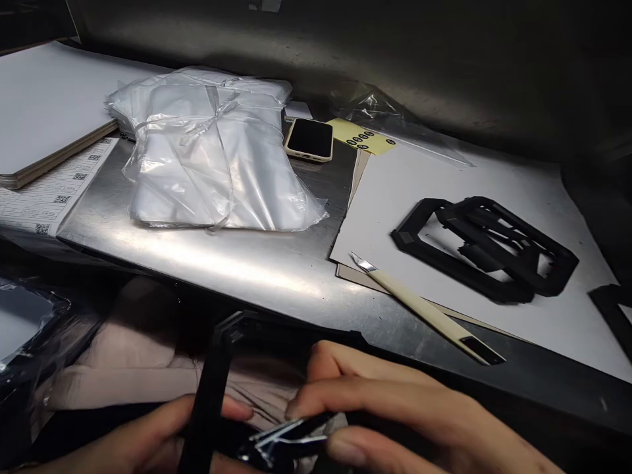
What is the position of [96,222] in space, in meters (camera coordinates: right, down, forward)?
(-0.213, -0.020, 0.145)

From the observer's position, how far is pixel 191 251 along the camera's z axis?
186 millimetres

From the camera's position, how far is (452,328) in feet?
0.90

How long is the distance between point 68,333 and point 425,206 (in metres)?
0.56

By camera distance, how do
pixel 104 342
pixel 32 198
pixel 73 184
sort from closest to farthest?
pixel 32 198
pixel 73 184
pixel 104 342

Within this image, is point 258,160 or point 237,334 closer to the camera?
point 237,334

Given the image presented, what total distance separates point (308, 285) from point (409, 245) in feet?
0.46

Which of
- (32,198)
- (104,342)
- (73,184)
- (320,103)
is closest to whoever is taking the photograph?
(32,198)

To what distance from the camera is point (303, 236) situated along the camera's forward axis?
269 mm

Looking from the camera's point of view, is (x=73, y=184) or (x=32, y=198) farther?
(x=73, y=184)

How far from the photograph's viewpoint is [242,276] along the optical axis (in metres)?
0.20

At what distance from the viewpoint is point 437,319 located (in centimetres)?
27.6

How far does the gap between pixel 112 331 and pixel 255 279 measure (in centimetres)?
34.3

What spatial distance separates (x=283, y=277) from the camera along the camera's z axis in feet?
0.73

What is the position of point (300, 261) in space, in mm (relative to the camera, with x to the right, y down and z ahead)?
(-16, 36, 246)

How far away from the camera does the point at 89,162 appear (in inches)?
6.75

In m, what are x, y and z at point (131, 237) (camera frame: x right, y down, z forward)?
(-0.173, 0.002, 0.158)

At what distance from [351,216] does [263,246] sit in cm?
13.5

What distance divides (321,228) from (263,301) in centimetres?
13.9

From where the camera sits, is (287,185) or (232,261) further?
(287,185)

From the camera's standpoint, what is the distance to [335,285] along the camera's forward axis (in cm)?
24.8

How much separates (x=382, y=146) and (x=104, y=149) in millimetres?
473

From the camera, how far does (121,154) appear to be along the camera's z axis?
0.667 feet
